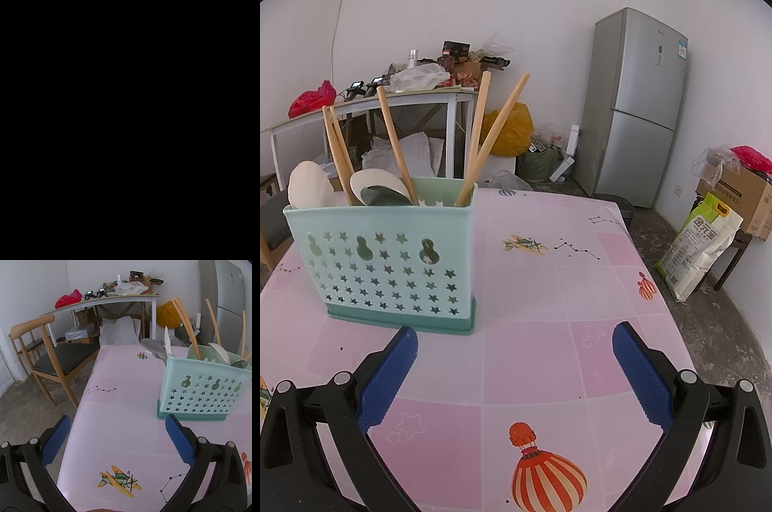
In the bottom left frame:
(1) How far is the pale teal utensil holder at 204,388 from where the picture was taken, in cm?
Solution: 16.9 cm.
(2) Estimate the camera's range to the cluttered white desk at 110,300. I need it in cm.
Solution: 77.0 cm.
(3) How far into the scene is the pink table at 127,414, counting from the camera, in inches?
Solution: 10.1 in.
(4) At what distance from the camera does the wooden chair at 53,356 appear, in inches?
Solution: 17.1 in.
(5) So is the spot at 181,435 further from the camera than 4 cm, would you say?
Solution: Yep.
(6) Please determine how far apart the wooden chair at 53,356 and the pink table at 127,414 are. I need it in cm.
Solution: 40.6 cm.
